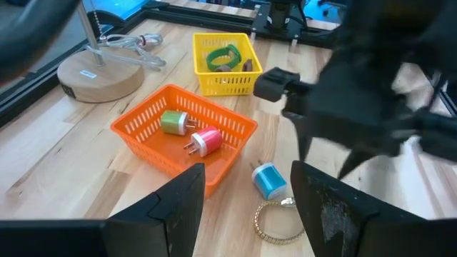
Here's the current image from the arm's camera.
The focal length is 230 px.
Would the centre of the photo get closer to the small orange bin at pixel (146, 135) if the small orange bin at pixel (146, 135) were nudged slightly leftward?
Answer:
no
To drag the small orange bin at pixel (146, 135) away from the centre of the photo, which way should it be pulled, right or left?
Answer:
left
